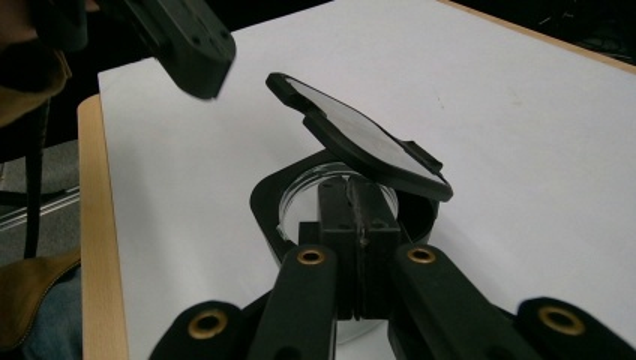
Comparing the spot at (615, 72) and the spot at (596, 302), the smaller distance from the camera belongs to the spot at (596, 302).
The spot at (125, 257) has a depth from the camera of 244 mm.
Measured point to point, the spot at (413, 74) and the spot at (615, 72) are 202 mm apart.
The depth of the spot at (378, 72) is 377 mm.
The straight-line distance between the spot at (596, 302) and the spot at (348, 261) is 200 mm.
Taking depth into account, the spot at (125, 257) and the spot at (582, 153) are 372 mm apart.
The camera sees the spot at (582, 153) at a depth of 266 mm.
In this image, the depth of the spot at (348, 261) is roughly 77 mm.
